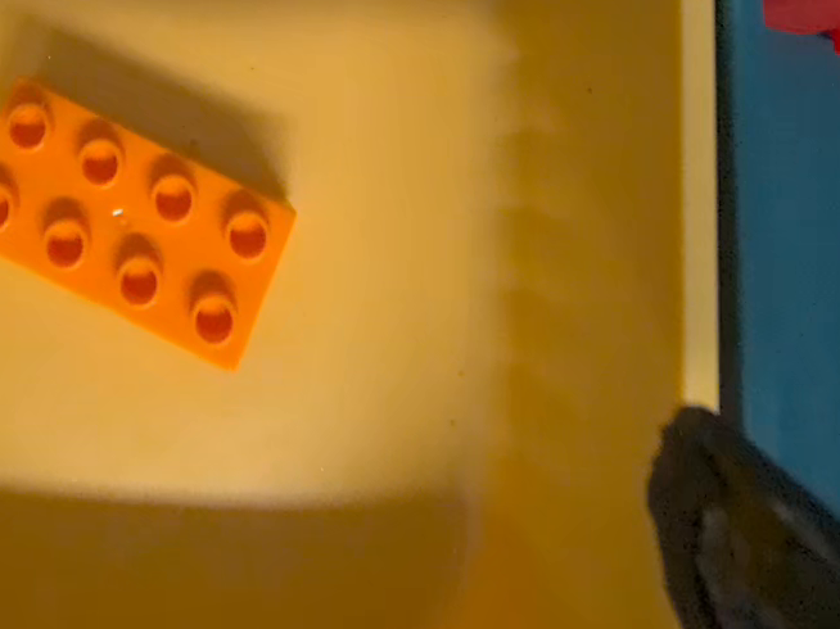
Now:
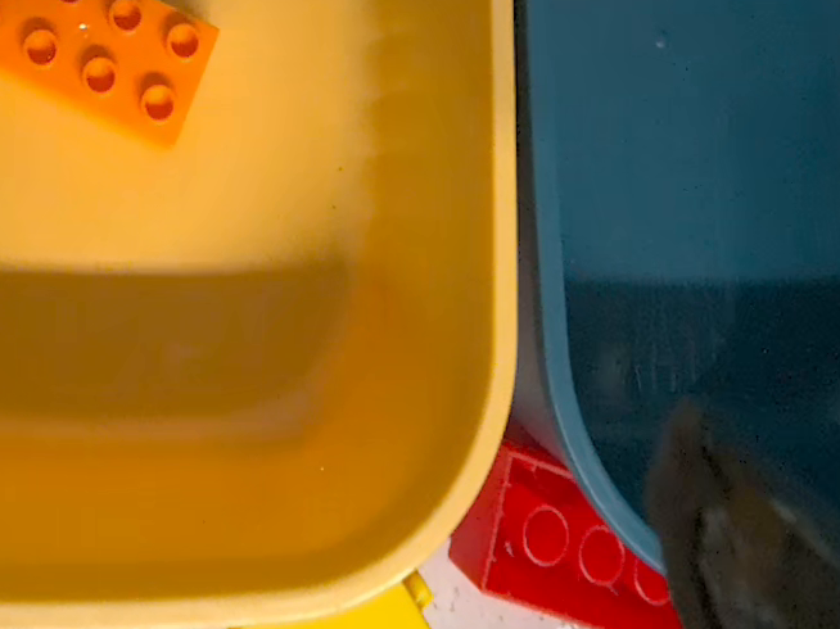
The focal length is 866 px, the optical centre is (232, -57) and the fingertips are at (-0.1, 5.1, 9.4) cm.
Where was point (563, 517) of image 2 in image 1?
out of view
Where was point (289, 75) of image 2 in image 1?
[393, 251]
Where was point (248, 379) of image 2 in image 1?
[342, 628]
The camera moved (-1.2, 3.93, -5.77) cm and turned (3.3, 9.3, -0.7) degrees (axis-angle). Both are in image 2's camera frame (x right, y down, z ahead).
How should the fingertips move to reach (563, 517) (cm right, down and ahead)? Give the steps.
Match in image 1: out of view, so can't triangulate
Depth: about 22.4 cm
Right of the camera: about 8.6 cm
Down from the camera: about 13.8 cm
From the fingertips = (right, down, depth) - fingertips = (8.6, 13.8, 22.4) - (-0.1, 5.1, 9.4) = (8.7, 8.7, 13.0) cm
Would closing now pinch that exact spot? no
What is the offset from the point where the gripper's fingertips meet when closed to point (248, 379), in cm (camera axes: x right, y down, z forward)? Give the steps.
Match in image 1: (342, 628)
Lens distortion: small
With the camera's turn undone = (342, 628) rotated by (-3.3, -9.3, 0.7) degrees = (194, 708)
Parallax in y = 708 - 379 = 329 px
Pixels from centre = 708 - (-57) = 765 px
Depth = (focal length * move down - pixels from centre * move ahead) / parallax = (866 * 3.93 - 765 * (-5.77)) / 329 = (3403.38 - (-4414.05)) / 329 = 7817.43 / 329 = 23.8 cm
Right of the camera: about 0.5 cm
Down from the camera: about 11.1 cm
From the fingertips = (right, down, depth) - fingertips = (0.5, 11.1, 23.8) - (-0.1, 5.1, 9.4) = (0.6, 6.0, 14.4) cm
Would closing now pinch that exact spot? no
